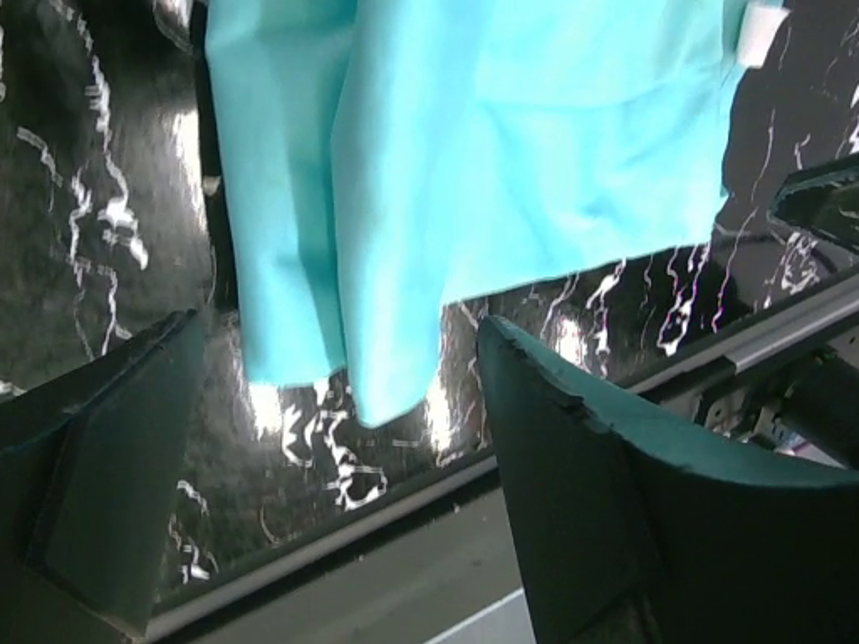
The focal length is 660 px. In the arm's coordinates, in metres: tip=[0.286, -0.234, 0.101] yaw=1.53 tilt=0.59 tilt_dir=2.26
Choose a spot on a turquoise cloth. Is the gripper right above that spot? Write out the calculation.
Turquoise cloth: pixel (473, 39)
Going straight down, the gripper lands at: (243, 217)
Gap right in the picture ≈ 0.071 m
Gap up in the picture ≈ 0.051 m
Picture right, in the arm's axes = (cos(yaw), sin(yaw)) = (cos(1.53), sin(1.53)) = (0.041, 0.999)
Picture up, in the arm's axes = (-sin(yaw), cos(yaw)) = (-0.999, 0.041)
Move = gap right · picture right + gap up · picture up = 0.071 · (0.041, 0.999) + 0.051 · (-0.999, 0.041) = (-0.048, 0.073) m
Target = tip + move = (0.286, -0.234) + (-0.048, 0.073) = (0.238, -0.161) m
Distance to move = √((-0.048)² + 0.073²) = 0.087 m
Lined up (within 0.02 m)? 0.087 ≥ 0.02, so no
